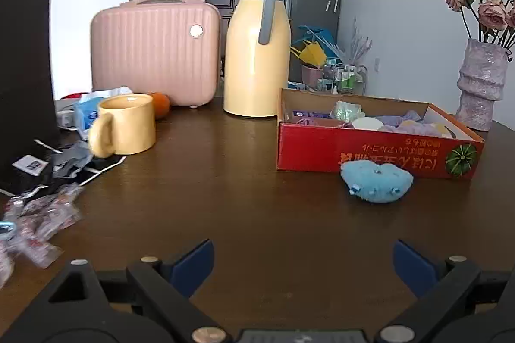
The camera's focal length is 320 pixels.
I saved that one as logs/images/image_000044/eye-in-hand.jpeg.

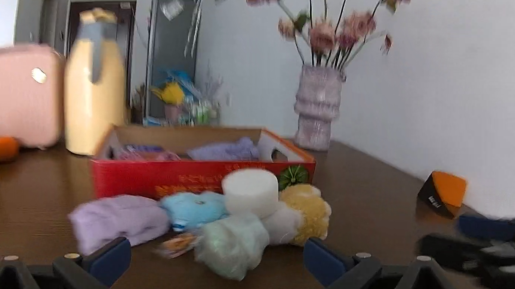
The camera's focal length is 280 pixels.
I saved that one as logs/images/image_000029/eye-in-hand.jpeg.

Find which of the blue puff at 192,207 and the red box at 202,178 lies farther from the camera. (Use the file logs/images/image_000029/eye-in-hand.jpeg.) The red box.
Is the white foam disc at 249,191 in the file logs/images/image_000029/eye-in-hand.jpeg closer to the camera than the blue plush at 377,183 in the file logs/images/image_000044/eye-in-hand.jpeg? Yes.
